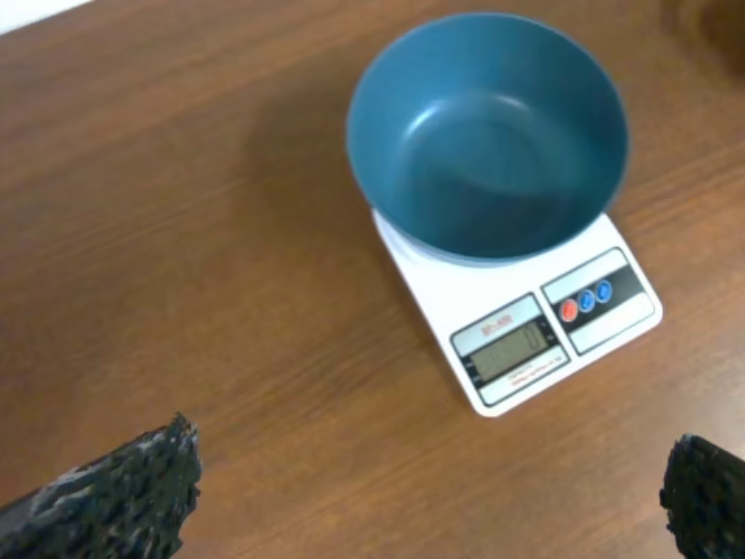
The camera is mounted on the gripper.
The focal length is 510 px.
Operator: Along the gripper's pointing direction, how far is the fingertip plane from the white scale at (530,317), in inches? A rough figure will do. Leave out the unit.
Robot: 9
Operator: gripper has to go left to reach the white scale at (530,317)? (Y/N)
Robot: N
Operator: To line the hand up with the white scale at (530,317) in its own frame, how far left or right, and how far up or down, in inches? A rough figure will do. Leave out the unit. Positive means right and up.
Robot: (2, -4)
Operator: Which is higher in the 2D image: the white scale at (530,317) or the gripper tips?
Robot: the white scale at (530,317)
